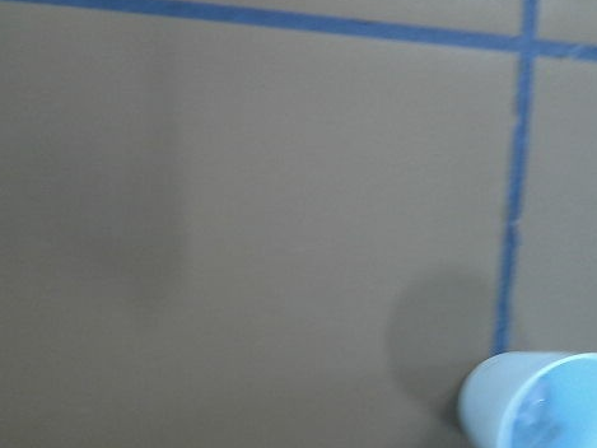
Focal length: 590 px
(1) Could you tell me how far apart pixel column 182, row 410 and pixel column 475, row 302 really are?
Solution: Roughly 6.9 inches in a straight line.
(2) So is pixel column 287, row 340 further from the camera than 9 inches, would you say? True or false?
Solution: true
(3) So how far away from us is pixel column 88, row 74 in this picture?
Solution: About 13.0 inches.
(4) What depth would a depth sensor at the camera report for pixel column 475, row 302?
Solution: About 13.3 inches from the camera.
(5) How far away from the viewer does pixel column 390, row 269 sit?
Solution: It's about 13.2 inches away.
